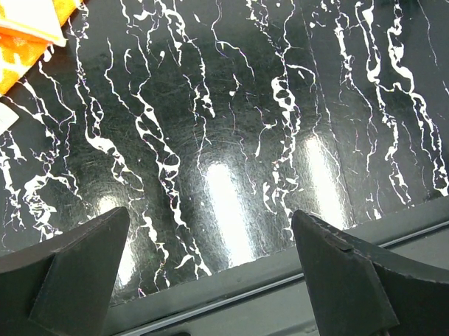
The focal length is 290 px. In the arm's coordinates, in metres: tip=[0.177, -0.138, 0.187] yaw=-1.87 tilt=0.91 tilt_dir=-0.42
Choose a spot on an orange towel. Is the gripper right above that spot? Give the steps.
Orange towel: at (7, 55)
Spot straight below the gripper: (186, 201)
Gap right in the image ≈ -0.182 m
Gap up in the image ≈ 0.145 m
Image right, in the arm's axes = (cos(yaw), sin(yaw)) = (cos(-1.87), sin(-1.87)) = (-0.295, -0.956)
Image up, in the arm's axes = (-sin(yaw), cos(yaw)) = (0.956, -0.295)
Move = gap right × image right + gap up × image up = -0.182 × (-0.295, -0.956) + 0.145 × (0.956, -0.295) = (0.192, 0.131) m
New position = tip + move = (0.177, -0.138) + (0.192, 0.131) = (0.369, -0.007) m
Length of the move = √(0.192² + 0.131²) = 0.232 m
Lined up (within 0.02 m)? 0.232 ≥ 0.02, so no
